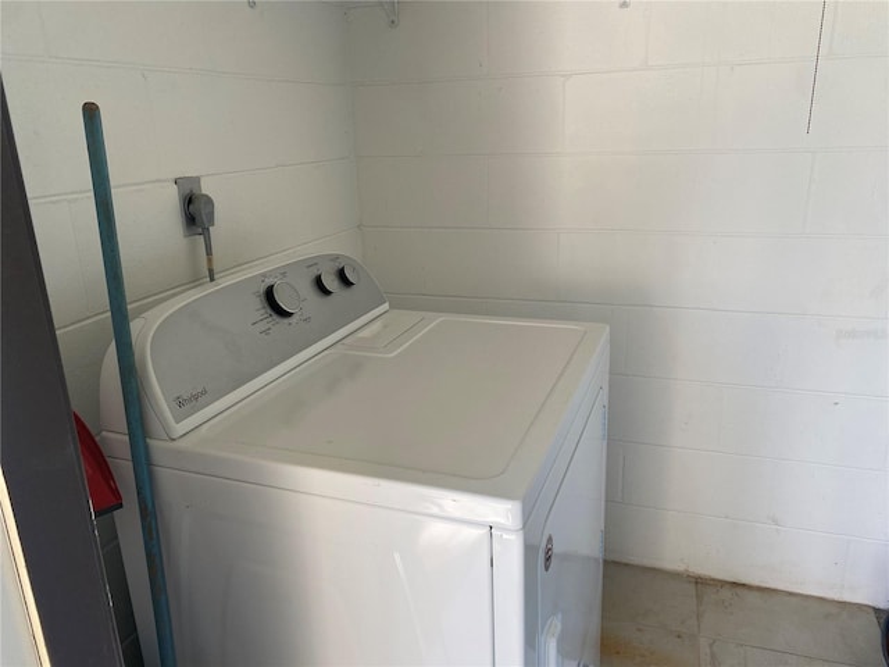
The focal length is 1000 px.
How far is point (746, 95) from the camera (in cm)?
253.4
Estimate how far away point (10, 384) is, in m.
1.095
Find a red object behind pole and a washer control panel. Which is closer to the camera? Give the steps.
Red object behind pole: at (97, 473), depth ≈ 167.6 cm
Washer control panel: at (249, 335), depth ≈ 191.6 cm
Comparison: 167.6 < 191.6
Answer: red object behind pole
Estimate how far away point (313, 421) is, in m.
1.773
